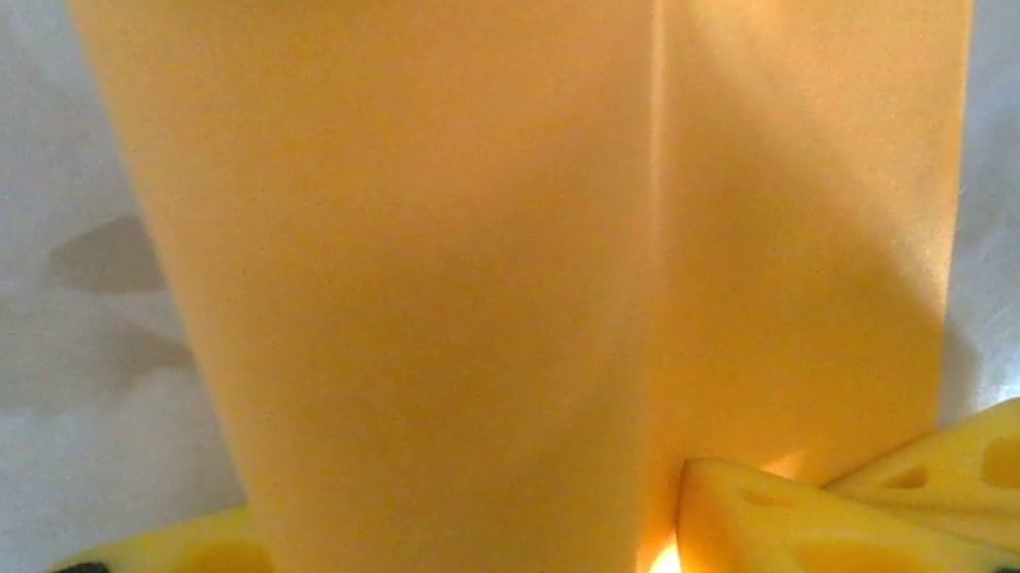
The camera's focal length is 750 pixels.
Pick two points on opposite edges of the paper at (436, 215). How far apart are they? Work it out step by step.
Real span ≈ 8.9 cm
Edge pixels: (146, 215), (954, 215)
Span in pixels = 954 - 146 = 808 px
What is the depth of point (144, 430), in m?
0.074
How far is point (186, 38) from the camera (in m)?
0.056
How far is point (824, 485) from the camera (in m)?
0.100
